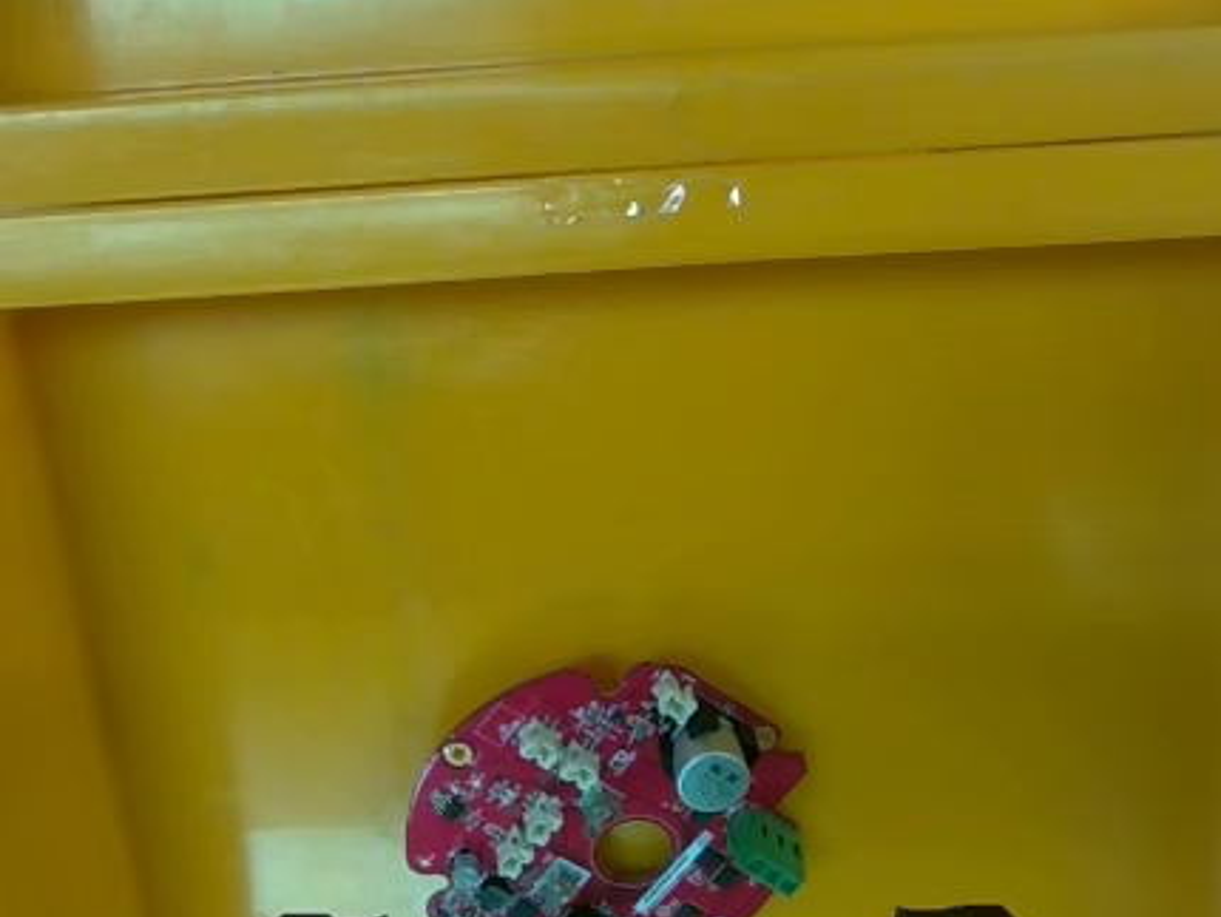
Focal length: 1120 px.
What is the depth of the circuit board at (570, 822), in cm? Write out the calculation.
Actual size ≈ 7.5 cm
Endpoints: (406, 830), (726, 815)
Size in the image = √((726 − 406)² + (830 − 815)²) = 320 px
Distance from the camera = focal length × actual size / size in the image = 1120 × 7.5 / 320 = 26.2 cm
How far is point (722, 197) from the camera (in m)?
0.170
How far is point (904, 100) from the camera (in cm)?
16.6
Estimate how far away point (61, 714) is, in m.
0.251
